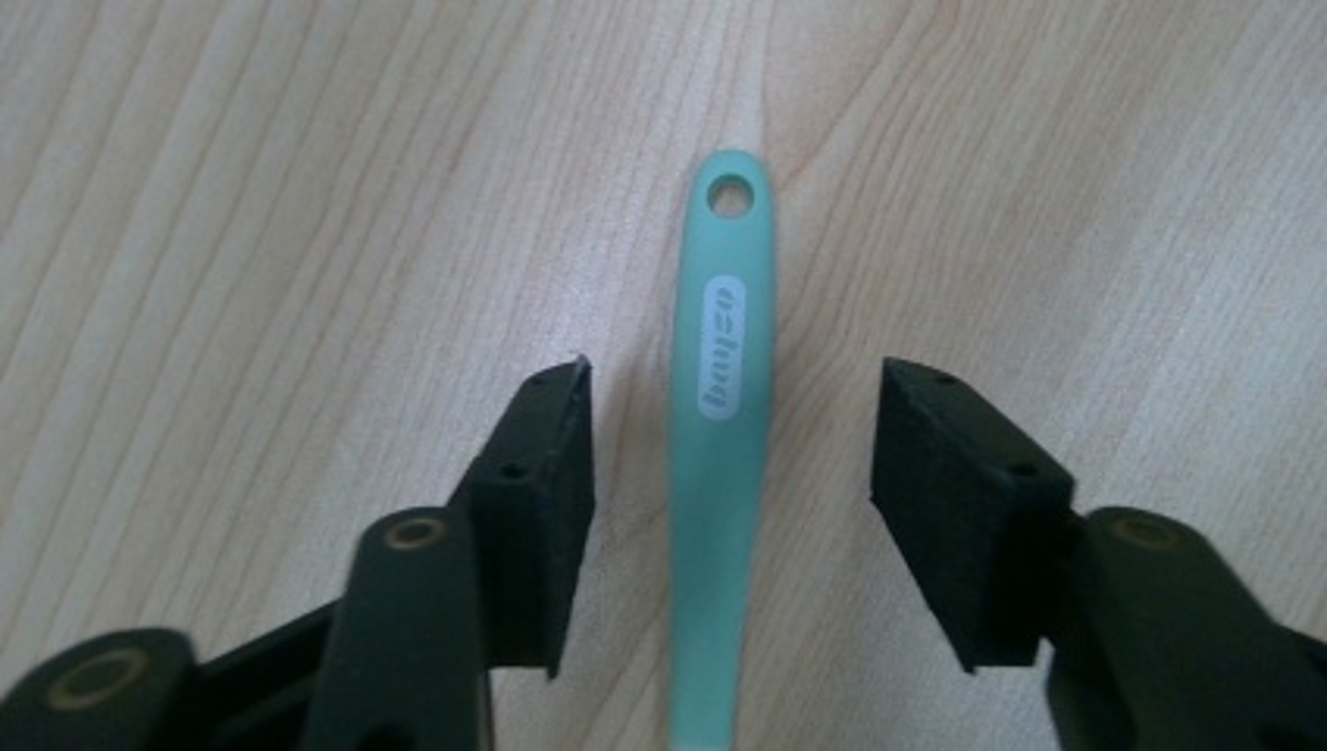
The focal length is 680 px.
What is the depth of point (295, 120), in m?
0.13
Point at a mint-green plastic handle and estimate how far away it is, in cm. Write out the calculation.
Location: (724, 280)
Opposite edges: (671, 449), (765, 453)
Size in the image = √((765 − 671)² + (453 − 449)²) = 94 px
Real size ≈ 1.7 cm
Distance = focal length × real size ÷ size in the image = 680 × 1.7 ÷ 94 = 12.3 cm
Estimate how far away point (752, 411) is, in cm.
11.9
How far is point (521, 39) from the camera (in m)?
0.12
